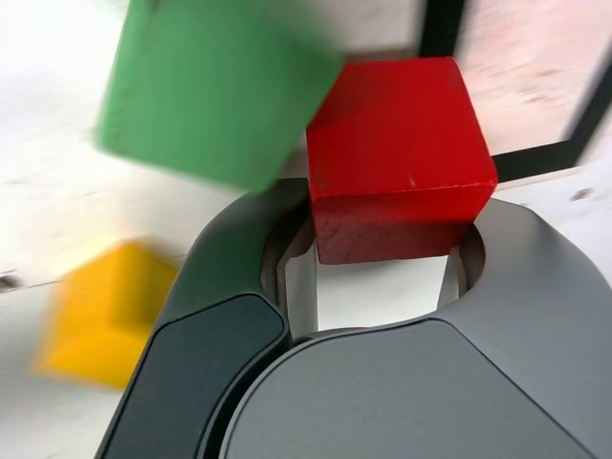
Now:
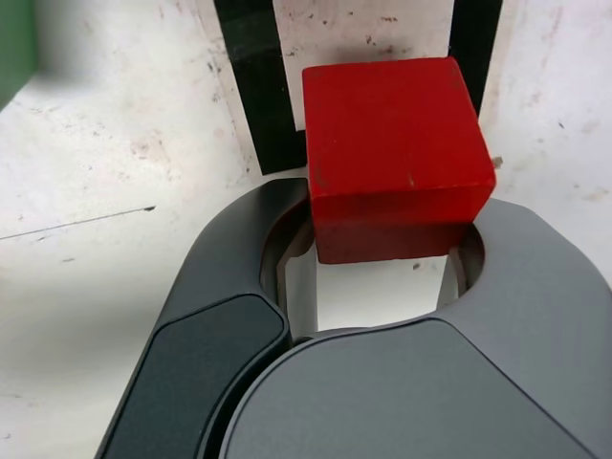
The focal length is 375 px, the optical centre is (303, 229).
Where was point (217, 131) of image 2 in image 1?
hidden
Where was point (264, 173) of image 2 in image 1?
hidden
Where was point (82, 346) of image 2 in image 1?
hidden
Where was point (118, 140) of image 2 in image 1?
hidden
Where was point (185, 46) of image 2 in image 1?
hidden
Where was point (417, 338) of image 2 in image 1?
on the gripper
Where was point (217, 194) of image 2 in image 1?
hidden
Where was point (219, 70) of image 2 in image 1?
hidden
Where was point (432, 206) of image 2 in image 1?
on the gripper
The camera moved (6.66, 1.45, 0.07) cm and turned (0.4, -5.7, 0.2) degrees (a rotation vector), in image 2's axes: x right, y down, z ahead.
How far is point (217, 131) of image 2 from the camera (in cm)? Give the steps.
Match in image 1: hidden, so can't triangulate
Depth ≈ 14.9 cm
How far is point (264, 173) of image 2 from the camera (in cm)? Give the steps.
Match in image 1: hidden, so can't triangulate
Depth ≈ 16.7 cm
